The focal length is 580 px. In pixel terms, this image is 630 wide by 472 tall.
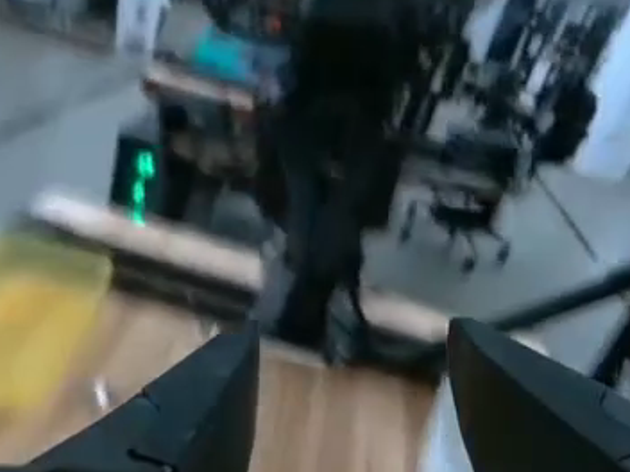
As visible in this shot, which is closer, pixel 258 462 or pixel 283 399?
pixel 258 462

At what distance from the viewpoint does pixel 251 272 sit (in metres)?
0.794

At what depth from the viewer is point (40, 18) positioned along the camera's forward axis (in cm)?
520.5

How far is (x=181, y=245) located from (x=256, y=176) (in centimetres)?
52.4

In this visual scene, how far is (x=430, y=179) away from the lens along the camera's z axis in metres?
0.304

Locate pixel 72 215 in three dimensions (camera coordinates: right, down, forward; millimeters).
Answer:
(-333, -28, 789)

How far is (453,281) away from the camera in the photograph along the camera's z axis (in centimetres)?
290.4

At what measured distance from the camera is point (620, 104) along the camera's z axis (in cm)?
499.2

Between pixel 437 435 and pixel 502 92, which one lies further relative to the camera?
pixel 502 92

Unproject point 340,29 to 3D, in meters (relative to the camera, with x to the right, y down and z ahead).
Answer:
(0.012, -0.098, 0.275)

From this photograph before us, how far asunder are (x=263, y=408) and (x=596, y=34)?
208.15 inches

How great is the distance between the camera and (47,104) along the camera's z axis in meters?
3.664

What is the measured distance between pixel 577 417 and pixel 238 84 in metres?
1.830

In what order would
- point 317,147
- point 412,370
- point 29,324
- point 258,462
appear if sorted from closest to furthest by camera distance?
1. point 317,147
2. point 258,462
3. point 29,324
4. point 412,370

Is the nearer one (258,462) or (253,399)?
(253,399)

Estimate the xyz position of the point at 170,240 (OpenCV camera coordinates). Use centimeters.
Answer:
(-20.2, 0.6, 80.9)

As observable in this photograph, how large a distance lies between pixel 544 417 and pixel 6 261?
678 millimetres

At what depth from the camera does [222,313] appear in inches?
27.48

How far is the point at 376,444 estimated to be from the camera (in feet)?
1.911

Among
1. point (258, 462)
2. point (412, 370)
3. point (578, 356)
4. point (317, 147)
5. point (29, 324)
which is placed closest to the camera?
point (317, 147)

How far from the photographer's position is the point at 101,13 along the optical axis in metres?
5.471

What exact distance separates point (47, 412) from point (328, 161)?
381mm
